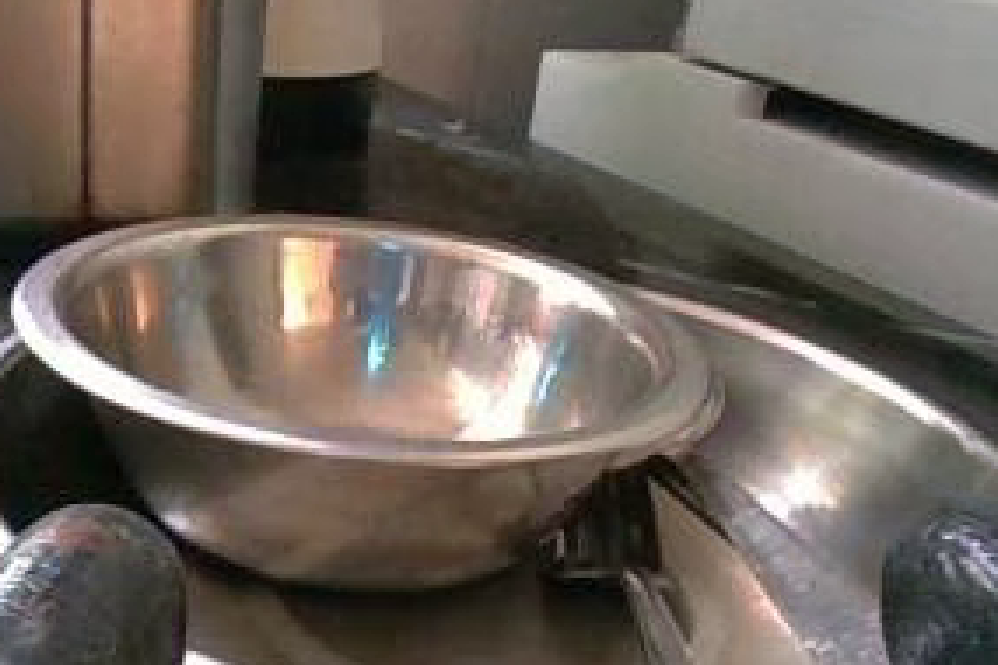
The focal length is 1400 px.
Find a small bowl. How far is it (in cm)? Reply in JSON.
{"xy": [299, 327], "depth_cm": 27.1}
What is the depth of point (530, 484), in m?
0.214
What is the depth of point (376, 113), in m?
0.597
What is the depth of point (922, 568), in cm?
9.4
